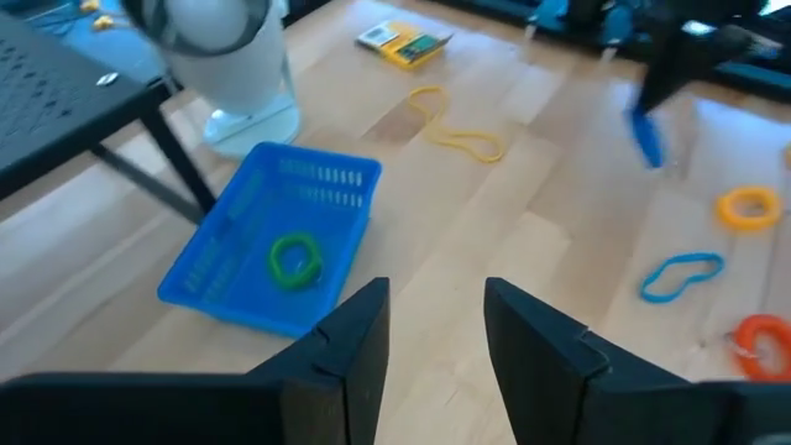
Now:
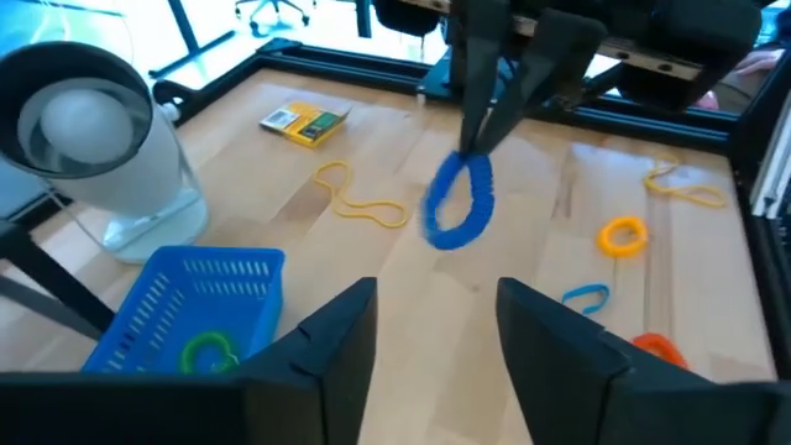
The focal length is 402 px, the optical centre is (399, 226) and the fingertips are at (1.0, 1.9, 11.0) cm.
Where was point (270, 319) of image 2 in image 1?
[360, 230]
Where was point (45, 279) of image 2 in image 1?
[168, 151]
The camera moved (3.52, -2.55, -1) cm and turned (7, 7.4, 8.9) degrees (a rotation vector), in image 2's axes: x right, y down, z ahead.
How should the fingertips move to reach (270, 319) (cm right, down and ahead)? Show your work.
Match in image 1: (360, 230)
Lens distortion: small
Corrected for the turn = (360, 230) rotated by (-7, -7.4, -8.9) degrees = (311, 290)
Disparity in x = 311 − 270 = 41 px
Pixels from centre = 311 − 399 = -88 px
Depth = (focal length × move right − pixels from centre × move ahead) ÷ disparity = (402 × 3.52 − (-88) × (-1)) ÷ 41 = (1415.04 − 88) ÷ 41 = 1327.04 ÷ 41 = 32.4 cm
Right of the camera = (x − centre x) × depth ÷ focal length = (270 − 399) × 32.4 ÷ 402 = -10.4 cm
Down from the camera = (y − centre y) × depth ÷ focal length = (319 − 226) × 32.4 ÷ 402 = 7.5 cm
From the fingertips = (right, down, depth) − fingertips = (-10.4, 7.5, 32.4) − (1.0, 1.9, 11.0) = (-11.4, 5.6, 21.4) cm
Between the fingers? no
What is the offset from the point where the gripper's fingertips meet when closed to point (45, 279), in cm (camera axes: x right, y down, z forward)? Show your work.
Match in image 1: (168, 151)
Lens distortion: too large to triangulate
Estimated depth ≈ 24.7 cm
Right of the camera ≈ -22.1 cm
Down from the camera ≈ 3.3 cm
From the fingertips = (right, down, depth) − fingertips = (-22.1, 3.3, 24.7) − (1.0, 1.9, 11.0) = (-23.1, 1.4, 13.7) cm
Between the fingers? no
